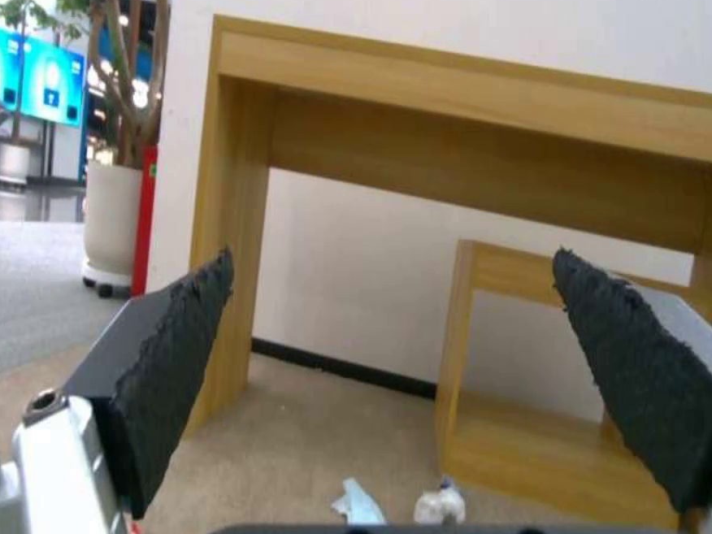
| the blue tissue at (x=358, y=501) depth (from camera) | 0.85 m |
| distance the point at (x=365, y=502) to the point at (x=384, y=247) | 0.83 m |
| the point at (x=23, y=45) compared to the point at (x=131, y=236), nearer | the point at (x=131, y=236) |
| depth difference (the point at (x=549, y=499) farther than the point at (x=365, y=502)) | 0.15 m |
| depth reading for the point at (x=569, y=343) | 1.43 m |
